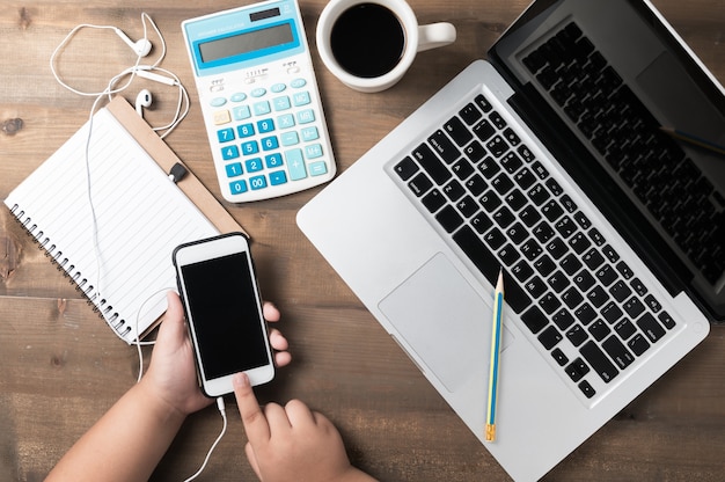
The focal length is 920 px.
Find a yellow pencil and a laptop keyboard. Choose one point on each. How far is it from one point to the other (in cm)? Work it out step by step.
Yellow pencil: at (495, 357), depth ≈ 81.4 cm
Laptop keyboard: at (534, 246), depth ≈ 82.2 cm
Difference across the image ≈ 10.5 cm
Depth difference = 82.2 - 81.4 = 0.8 cm
Straight-line distance = √(difference across the image² + depth difference²) = √(10.5² + 0.8²) = 10.5 cm
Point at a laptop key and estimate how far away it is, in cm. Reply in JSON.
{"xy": [490, 267], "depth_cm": 82.3}
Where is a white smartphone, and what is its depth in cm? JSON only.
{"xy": [224, 312], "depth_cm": 83.2}
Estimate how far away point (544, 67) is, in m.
0.793
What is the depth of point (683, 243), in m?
0.782
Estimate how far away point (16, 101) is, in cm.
87.6
